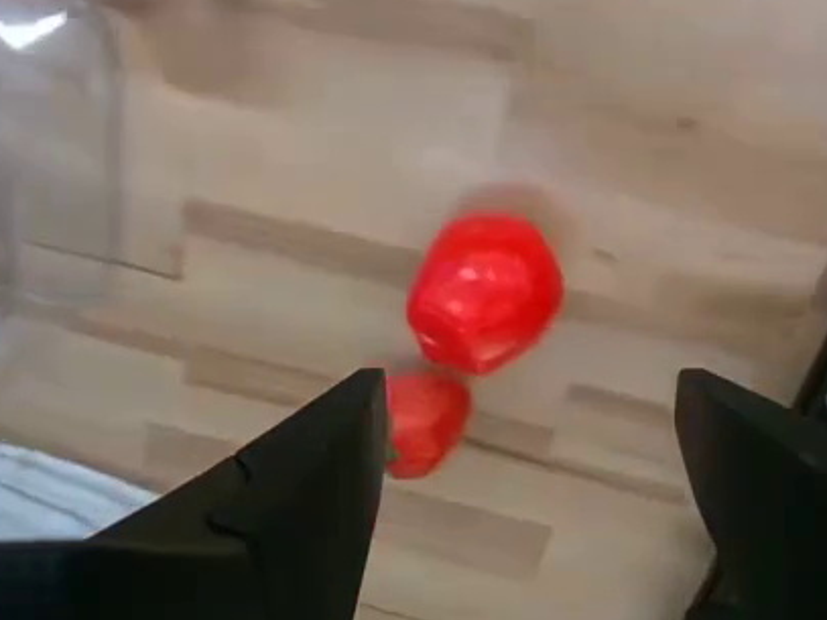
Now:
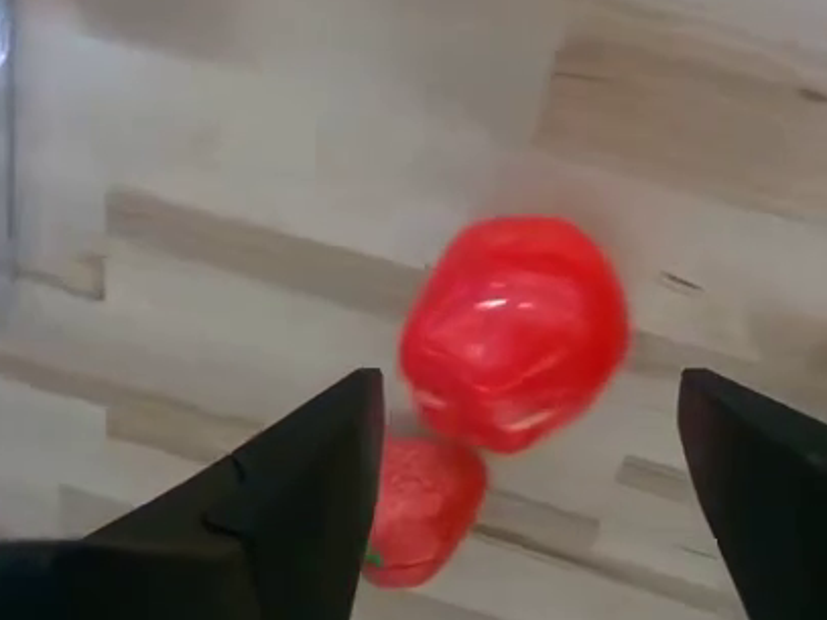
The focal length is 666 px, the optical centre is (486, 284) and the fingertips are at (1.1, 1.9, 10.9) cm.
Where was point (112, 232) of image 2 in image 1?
[187, 230]
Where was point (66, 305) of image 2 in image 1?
[152, 285]
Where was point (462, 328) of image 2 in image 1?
[448, 292]
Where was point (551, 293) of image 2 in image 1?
[508, 266]
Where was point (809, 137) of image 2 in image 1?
[688, 153]
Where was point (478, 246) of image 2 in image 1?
[457, 236]
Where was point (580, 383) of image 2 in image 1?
[530, 327]
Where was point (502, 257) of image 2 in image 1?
[474, 243]
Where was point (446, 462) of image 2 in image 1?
[440, 387]
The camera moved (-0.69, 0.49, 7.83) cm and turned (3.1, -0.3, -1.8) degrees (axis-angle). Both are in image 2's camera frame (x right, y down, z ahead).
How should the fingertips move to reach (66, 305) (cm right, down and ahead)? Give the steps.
Match in image 1: (152, 285)
Lens distortion: small
Without the rotation = (152, 285) rotated by (-3.1, 0.3, 1.8) degrees = (156, 311)
Disparity in x = 156 - 66 = 90 px
Pixels from centre = 156 - 486 = -330 px
Depth = (focal length * move right - pixels from centre * move ahead) / disparity = (666 * (-0.69) - (-330) * 7.83) / 90 = (-459.54 - (-2583.9)) / 90 = 2124.36 / 90 = 23.6 cm
Right of the camera ≈ -15.1 cm
Down from the camera ≈ 0.8 cm
From the fingertips = (right, down, depth) - fingertips = (-15.1, 0.8, 23.6) - (1.1, 1.9, 10.9) = (-16.2, -1.1, 12.7) cm
Between the fingers? no
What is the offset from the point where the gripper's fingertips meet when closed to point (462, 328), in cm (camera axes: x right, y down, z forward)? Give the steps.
Match in image 1: (448, 292)
Lens distortion: small, but the shift is too small to rely on once the turn is undone
Estimated depth ≈ 15.4 cm
Right of the camera = (x - centre x) * depth / focal length = (462 - 486) * 15.4 / 666 = -0.6 cm
Down from the camera = (y - centre y) * depth / focal length = (328 - 284) * 15.4 / 666 = 1.0 cm
From the fingertips = (right, down, depth) - fingertips = (-0.6, 1.0, 15.4) - (1.1, 1.9, 10.9) = (-1.7, -0.9, 4.5) cm
Between the fingers? no
